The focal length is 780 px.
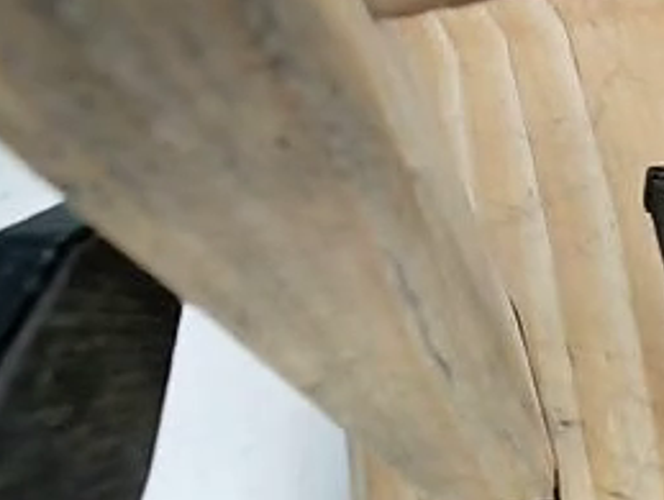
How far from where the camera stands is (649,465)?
112mm

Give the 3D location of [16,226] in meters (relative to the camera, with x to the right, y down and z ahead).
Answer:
(-0.028, -0.002, 0.074)

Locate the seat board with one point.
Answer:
(601, 142)

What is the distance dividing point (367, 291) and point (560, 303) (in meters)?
0.076

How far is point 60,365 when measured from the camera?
0.218 ft

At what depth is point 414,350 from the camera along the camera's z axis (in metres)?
0.074

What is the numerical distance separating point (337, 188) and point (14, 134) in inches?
0.88

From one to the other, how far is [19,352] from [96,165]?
0.017m

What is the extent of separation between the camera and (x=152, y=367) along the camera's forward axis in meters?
0.079

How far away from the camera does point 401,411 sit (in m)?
0.084

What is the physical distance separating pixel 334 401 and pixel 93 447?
0.076ft

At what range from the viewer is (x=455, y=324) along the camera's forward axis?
7.3 centimetres

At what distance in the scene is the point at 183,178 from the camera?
0.056m

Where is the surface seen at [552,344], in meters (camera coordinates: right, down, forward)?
(0.037, 0.016, 0.129)

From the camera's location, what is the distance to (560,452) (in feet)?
0.393
